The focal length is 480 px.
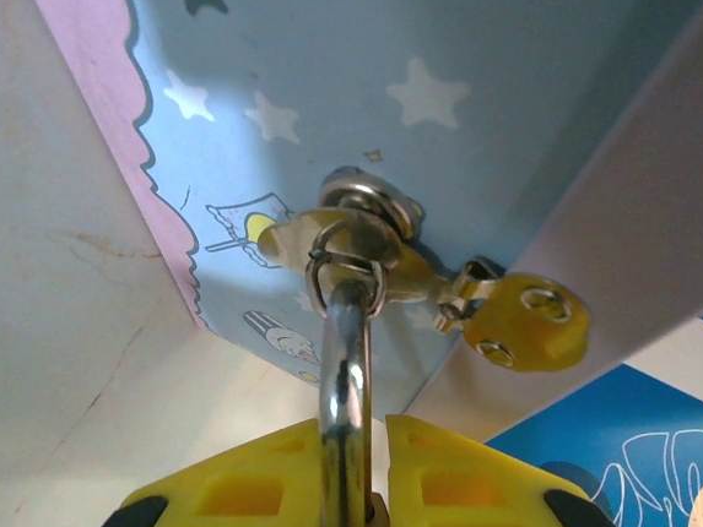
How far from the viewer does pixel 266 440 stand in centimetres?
8.0

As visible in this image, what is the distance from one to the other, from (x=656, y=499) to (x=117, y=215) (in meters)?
0.706

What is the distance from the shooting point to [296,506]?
0.200 ft

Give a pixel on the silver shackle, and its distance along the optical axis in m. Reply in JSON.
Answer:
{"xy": [345, 360], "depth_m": 0.060}

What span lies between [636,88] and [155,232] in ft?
0.271

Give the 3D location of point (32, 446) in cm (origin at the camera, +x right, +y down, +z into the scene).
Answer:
(-6.0, 3.4, 8.9)

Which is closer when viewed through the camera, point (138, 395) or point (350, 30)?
point (350, 30)

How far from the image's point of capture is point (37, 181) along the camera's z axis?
65mm

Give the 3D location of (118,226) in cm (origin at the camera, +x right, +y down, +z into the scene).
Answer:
(-4.1, -0.7, 8.4)

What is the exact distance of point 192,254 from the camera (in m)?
0.092

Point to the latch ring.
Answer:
[353,264]

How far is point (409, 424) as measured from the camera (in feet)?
0.279

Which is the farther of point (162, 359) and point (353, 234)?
point (162, 359)

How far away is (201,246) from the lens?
87mm

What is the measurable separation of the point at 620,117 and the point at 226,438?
218 mm

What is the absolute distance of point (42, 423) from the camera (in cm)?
8.9

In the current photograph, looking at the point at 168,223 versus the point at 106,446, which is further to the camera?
the point at 106,446

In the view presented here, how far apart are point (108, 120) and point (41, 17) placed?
0.014 metres

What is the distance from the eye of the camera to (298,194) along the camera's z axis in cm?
6.1
